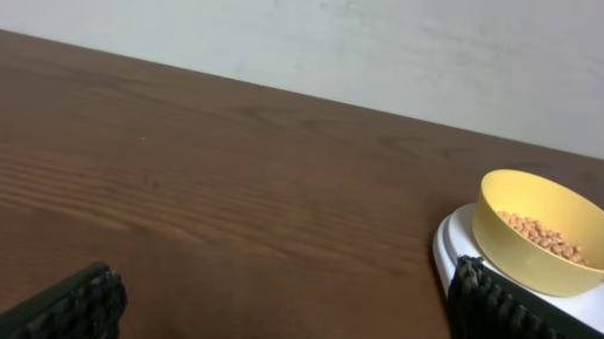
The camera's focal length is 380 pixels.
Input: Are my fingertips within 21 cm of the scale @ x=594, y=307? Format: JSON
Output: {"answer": false}
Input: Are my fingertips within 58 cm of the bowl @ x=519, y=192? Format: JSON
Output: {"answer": true}
